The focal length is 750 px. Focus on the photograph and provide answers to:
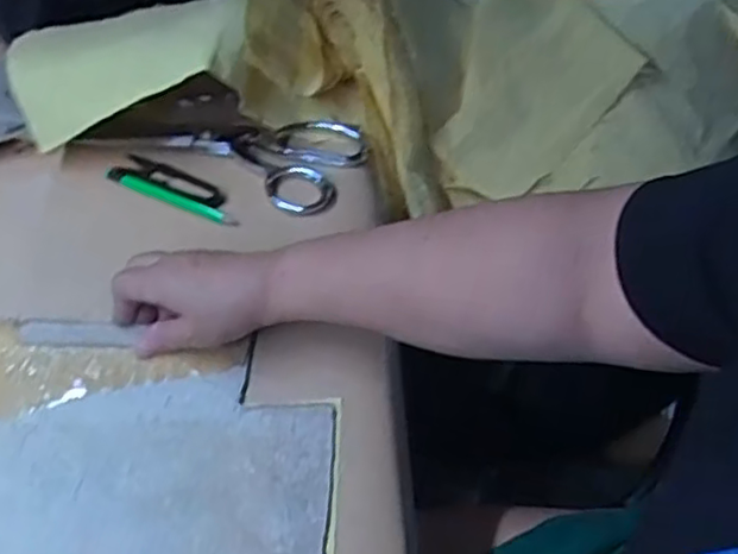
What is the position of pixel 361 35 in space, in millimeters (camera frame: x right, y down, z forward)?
(-5, -184, 573)

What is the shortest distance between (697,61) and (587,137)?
0.454ft

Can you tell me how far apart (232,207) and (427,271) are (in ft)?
0.66

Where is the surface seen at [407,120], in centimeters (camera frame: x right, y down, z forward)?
(2.9, -11.8, 56.8)

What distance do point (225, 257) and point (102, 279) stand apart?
0.12 meters

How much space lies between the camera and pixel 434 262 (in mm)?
399

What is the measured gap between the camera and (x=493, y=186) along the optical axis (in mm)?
606

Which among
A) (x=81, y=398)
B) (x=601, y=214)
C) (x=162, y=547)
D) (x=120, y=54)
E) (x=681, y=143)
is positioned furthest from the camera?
(x=681, y=143)

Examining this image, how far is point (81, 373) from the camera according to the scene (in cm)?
47.0

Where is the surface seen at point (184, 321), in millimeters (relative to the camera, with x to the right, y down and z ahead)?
(-108, 26, 443)

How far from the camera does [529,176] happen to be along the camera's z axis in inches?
23.98

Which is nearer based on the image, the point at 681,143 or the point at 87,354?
the point at 87,354

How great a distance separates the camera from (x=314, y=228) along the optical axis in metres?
0.54

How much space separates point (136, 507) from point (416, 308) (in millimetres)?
190

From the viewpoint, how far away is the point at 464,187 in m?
0.60

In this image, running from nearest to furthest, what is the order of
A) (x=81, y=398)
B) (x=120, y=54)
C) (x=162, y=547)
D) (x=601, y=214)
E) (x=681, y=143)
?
(x=601, y=214), (x=162, y=547), (x=81, y=398), (x=120, y=54), (x=681, y=143)

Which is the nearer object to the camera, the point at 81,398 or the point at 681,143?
the point at 81,398

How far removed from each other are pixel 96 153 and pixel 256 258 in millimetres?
225

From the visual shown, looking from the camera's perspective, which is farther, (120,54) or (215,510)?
(120,54)

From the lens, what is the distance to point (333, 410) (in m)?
0.44

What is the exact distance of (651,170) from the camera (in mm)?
621

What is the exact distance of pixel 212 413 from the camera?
445 mm

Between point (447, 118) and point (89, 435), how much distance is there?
35.3 cm
